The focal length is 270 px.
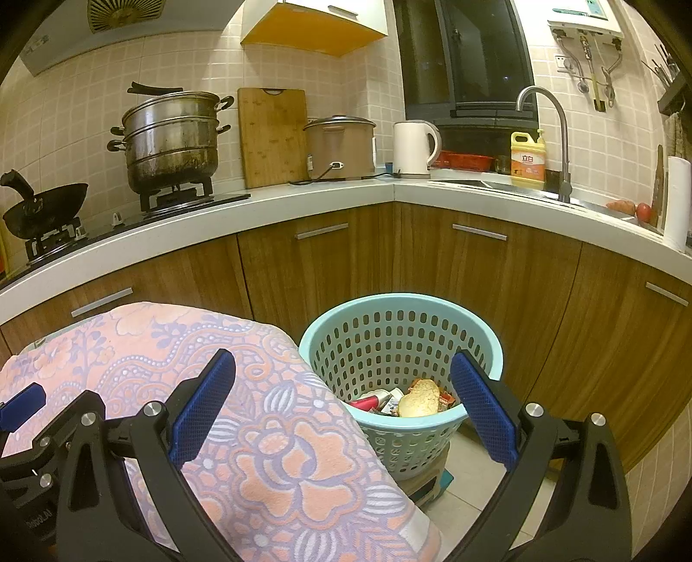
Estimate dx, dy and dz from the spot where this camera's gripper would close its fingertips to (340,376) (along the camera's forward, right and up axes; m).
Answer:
(0.316, -0.010, -0.129)

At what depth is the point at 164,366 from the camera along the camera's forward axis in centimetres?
21.8

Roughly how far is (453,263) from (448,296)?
10.0cm

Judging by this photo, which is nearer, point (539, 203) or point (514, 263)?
point (539, 203)

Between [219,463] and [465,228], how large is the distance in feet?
2.096

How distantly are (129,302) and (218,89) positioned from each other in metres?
0.914

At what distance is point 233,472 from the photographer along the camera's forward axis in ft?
0.435

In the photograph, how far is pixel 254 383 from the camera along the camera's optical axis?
0.687ft

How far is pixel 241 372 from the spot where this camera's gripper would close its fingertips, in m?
0.141

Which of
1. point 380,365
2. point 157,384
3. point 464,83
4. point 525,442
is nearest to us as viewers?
point 525,442

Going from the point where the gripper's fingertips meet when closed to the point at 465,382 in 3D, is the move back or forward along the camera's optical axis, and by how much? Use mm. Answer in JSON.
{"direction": "back", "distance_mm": 39}

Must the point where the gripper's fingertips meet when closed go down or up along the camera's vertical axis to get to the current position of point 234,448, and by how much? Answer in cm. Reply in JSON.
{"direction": "down", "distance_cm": 8.2}

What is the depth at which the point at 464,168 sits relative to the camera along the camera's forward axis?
1.040 m

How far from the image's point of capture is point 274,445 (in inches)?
6.19

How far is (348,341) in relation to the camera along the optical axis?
17.59 inches

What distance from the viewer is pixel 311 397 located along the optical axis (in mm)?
199

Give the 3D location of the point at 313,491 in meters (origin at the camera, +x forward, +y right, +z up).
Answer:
(0.126, -0.020, -0.130)

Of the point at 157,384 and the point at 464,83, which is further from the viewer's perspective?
the point at 464,83

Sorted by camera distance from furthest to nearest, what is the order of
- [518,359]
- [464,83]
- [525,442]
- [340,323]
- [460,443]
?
[464,83]
[460,443]
[518,359]
[340,323]
[525,442]

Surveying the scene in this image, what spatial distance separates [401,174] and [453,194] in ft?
1.497

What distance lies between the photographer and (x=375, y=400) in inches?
16.33

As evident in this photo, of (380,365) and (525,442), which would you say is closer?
(525,442)

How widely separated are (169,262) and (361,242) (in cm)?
47.9

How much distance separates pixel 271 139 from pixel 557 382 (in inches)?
50.94

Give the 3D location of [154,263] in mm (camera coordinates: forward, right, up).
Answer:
(387, -342, 32)

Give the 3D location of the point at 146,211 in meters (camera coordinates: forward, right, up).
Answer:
(0.569, -0.551, 0.196)

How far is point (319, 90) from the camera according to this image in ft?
3.400
